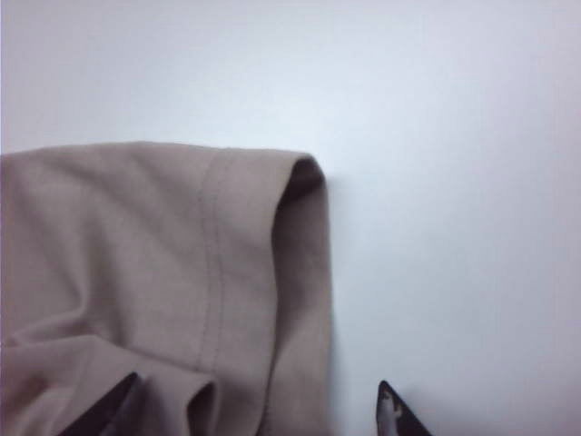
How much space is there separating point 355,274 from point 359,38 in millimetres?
76

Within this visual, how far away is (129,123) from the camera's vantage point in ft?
0.511

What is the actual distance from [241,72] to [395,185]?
0.219 ft

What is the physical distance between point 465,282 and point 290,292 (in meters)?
0.050

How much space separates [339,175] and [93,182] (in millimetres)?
81

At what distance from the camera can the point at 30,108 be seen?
17.0 cm

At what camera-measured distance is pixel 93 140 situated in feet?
0.524

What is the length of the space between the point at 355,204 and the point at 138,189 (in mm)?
69

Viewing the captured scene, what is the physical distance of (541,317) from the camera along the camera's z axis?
0.112m

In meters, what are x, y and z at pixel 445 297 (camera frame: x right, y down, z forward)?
(0.043, 0.023, 0.119)

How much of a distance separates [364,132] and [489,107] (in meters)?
0.036

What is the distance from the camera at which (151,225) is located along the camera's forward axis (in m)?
0.132

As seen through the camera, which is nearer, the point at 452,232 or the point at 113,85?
the point at 452,232

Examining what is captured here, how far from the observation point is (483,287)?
0.380 feet

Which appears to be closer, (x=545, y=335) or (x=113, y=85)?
(x=545, y=335)

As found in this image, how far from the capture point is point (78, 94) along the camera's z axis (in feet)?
0.538

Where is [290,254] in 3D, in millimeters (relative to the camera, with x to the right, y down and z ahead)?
(-2, 12, 126)

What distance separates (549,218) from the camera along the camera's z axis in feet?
0.372

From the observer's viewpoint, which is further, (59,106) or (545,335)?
(59,106)

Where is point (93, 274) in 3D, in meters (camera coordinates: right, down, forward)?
(-0.065, 0.019, 0.134)

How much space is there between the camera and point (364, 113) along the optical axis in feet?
0.429
